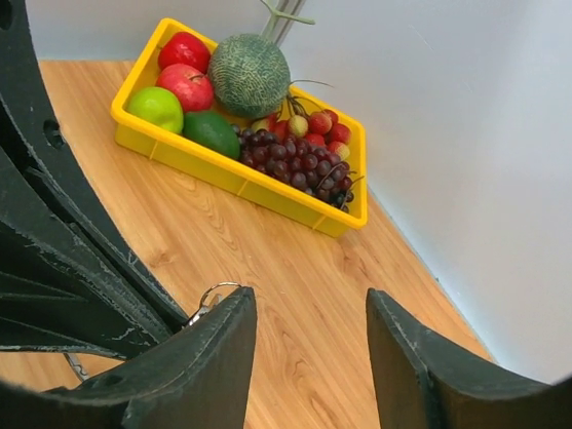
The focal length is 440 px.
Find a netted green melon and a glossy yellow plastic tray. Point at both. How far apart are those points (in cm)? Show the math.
Netted green melon: at (249, 71), depth ~ 60.6 cm
Glossy yellow plastic tray: at (140, 135), depth ~ 54.6 cm
Offset in the image plane ~ 16.4 cm
Depth offset = 60.6 - 54.6 = 6.0 cm
Distance = sqrt(offset in the image plane**2 + depth offset**2) = sqrt(16.4**2 + 6.0**2) = 17.5 cm
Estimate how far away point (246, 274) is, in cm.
56.8
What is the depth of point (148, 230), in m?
0.526
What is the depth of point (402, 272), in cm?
73.9
